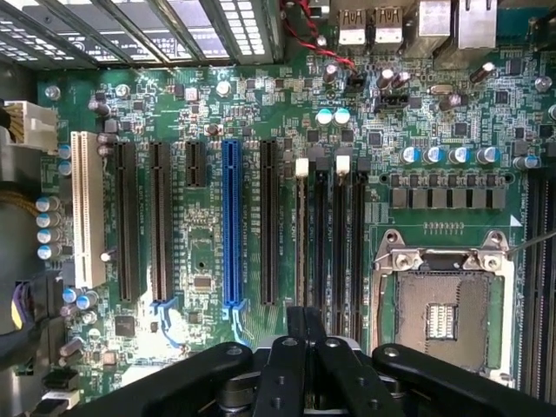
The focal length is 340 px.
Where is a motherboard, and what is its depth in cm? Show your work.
Pixel: (230, 195)
Opposite edges: (59, 230), (526, 215)
Size in pixels = √((526 - 59)² + (230 - 215)²) = 467 px
Actual size ≈ 26.4 cm
Depth = focal length × actual size / size in pixels = 340 × 26.4 / 467 = 19.2 cm
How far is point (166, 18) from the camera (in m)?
0.142
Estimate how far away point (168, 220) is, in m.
0.194
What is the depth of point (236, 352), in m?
0.099
